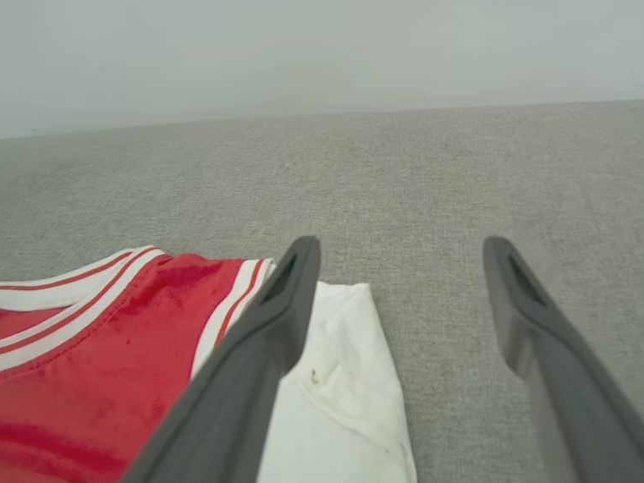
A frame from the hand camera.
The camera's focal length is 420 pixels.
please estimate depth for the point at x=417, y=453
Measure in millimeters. 170 mm
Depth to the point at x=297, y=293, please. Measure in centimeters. 9 cm
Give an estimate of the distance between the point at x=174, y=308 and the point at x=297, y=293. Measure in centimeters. 17 cm
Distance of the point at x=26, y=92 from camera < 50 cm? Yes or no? no
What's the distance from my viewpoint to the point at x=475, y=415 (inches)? 7 in
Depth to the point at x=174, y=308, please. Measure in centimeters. 24 cm
